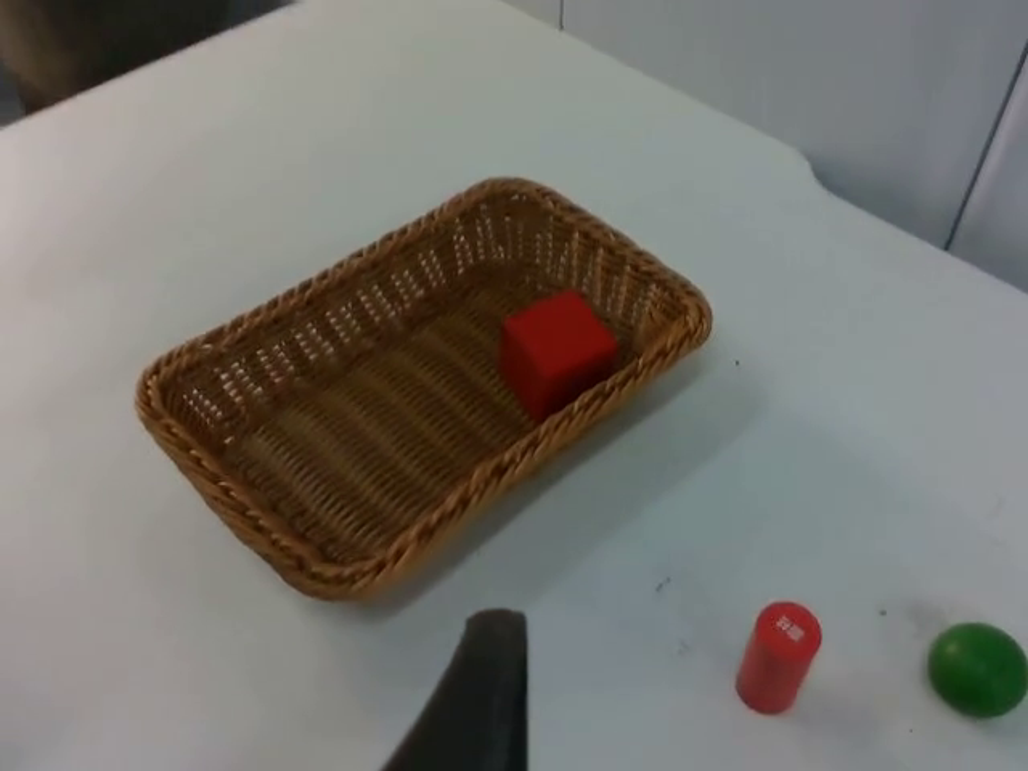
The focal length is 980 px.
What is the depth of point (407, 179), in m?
0.752
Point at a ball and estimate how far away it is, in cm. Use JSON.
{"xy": [979, 669], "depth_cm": 45.0}
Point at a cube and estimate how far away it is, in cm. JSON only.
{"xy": [558, 352], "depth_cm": 54.0}
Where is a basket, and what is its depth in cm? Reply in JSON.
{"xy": [403, 554], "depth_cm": 46.6}
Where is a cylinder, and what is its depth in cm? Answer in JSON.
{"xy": [779, 656], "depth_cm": 42.8}
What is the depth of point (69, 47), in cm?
126.7
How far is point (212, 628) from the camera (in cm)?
50.4
